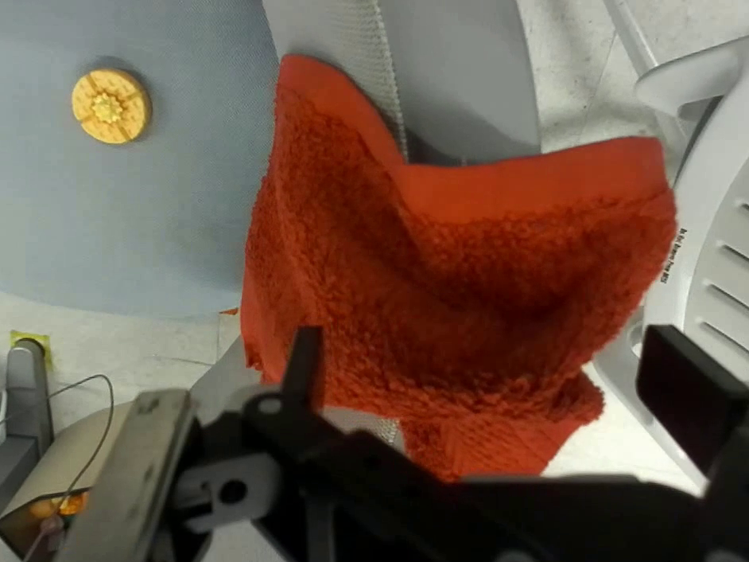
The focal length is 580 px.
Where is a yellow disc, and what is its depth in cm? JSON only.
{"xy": [110, 106], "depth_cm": 58.7}
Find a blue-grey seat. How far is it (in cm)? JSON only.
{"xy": [135, 238], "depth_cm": 67.2}
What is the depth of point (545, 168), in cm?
16.7
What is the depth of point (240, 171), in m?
0.65
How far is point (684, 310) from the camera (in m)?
0.54
